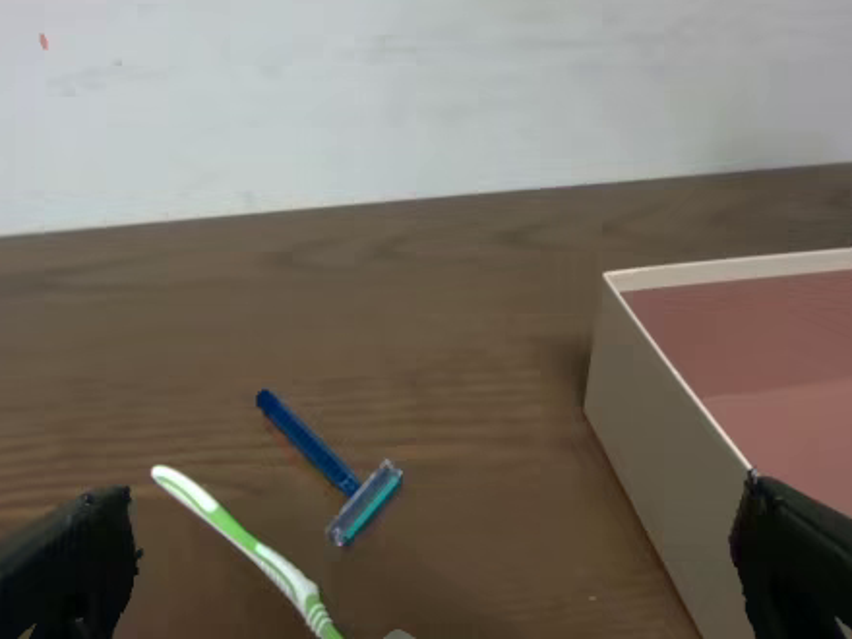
Input: Would the hand remain short of the toothbrush at (181, 486) following a 3.8 inches forward move along its axis? Return JSON.
Output: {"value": true}
Input: Which way is the toothbrush at (181, 486) from the fingertips, left or right, and how far (inches)? Return JSON. Positive means right.
Output: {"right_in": -4.6}
Input: My fingers vs the blue razor at (366, 494): how far apart, left to right (inches)? Return JSON. Use signs: + is right.
Output: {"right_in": -1.0}
Input: If the end effector travels 10 inches straight along where it's pointed, does it stop short of the blue razor at (366, 494)? Return JSON.
Output: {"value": false}
